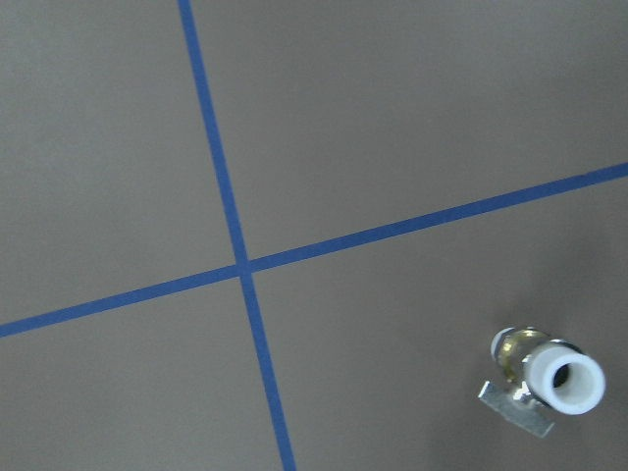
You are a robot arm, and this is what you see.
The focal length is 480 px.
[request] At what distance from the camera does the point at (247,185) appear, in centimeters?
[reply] 37.8 centimeters
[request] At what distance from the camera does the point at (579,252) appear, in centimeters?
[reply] 36.1 centimeters
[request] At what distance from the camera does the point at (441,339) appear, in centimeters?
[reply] 36.0 centimeters
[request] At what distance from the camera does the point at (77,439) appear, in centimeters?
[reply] 36.7 centimeters
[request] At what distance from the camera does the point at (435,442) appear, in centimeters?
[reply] 35.4 centimeters
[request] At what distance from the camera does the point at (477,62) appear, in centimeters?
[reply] 37.9 centimeters
